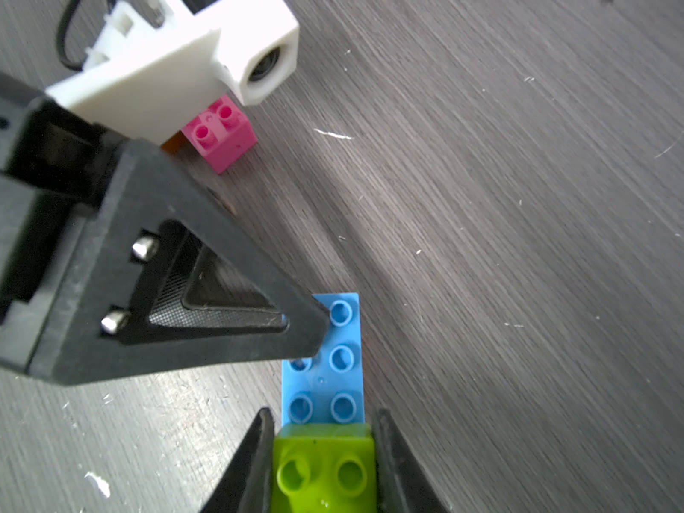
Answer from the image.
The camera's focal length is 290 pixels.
[request] How far does pixel x=135, y=61 sit from pixel x=515, y=36? (Unit: cm)
[reply] roughly 21.1 cm
[request] Distance of pixel x=325, y=113 from the lens? (Unit: cm)
[reply] roughly 17.7 cm
[request] distance from camera to pixel x=135, y=61? (Unit: cm)
[reply] roughly 8.4 cm
[request] From the camera, how far is pixel x=53, y=490? (Unit: cm)
[reply] roughly 13.7 cm
